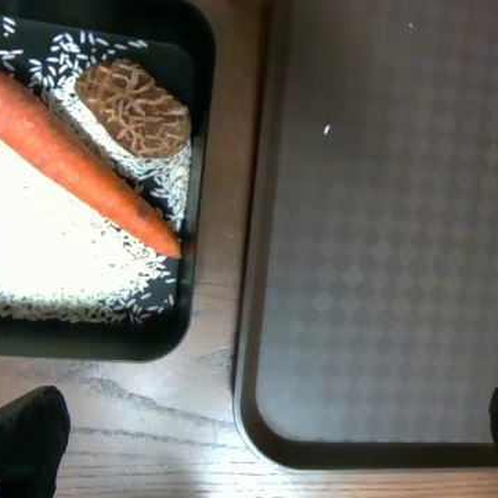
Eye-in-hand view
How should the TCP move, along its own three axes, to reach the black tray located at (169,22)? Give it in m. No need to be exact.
It's 0.06m left, 0.08m up and 0.21m forward.

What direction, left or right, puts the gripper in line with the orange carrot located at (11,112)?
My answer: left.

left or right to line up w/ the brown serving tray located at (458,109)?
I'm going with right.

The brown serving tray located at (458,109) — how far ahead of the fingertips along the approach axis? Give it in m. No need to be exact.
Roughly 0.23m.

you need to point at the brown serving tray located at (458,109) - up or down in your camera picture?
Up, in the camera frame.

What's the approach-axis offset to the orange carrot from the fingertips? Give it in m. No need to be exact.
0.16m from the fingertips.

